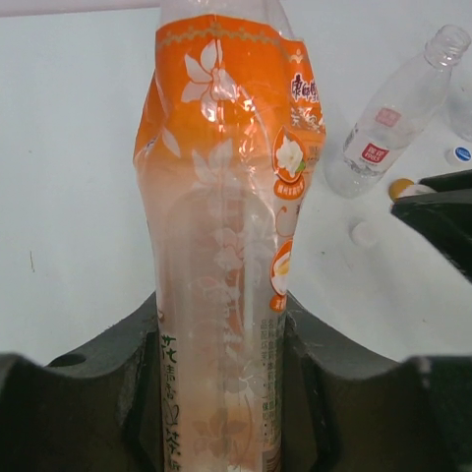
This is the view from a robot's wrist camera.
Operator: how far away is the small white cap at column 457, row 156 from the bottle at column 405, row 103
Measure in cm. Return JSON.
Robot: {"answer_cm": 24.2}
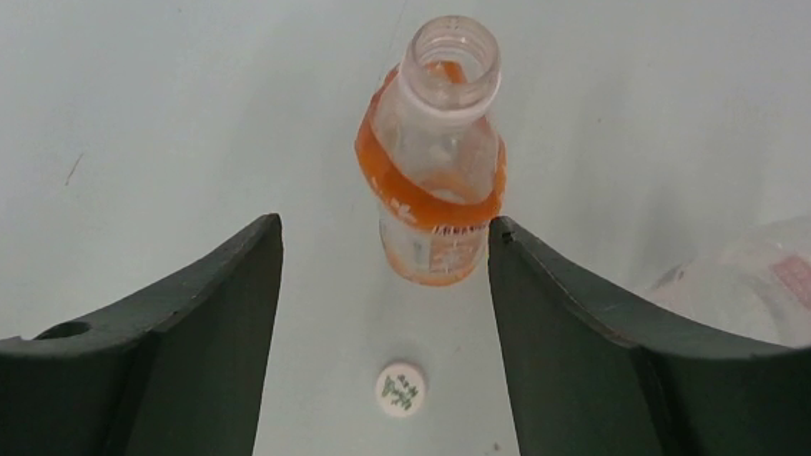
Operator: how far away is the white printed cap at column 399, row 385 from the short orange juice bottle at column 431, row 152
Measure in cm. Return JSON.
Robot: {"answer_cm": 19.5}
